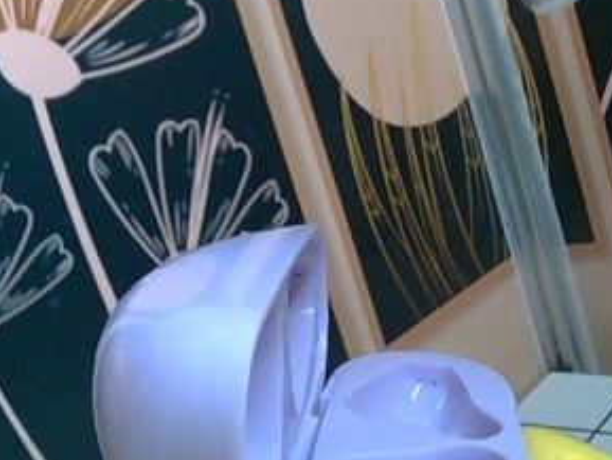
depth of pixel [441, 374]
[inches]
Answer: 3.6 inches.
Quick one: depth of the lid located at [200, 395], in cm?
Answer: 6.3 centimetres.
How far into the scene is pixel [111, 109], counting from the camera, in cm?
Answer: 56.4 centimetres.
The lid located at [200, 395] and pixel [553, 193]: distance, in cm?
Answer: 81.9 centimetres.
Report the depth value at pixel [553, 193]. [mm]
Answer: 838 millimetres.
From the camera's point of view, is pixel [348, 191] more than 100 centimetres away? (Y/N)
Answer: N.
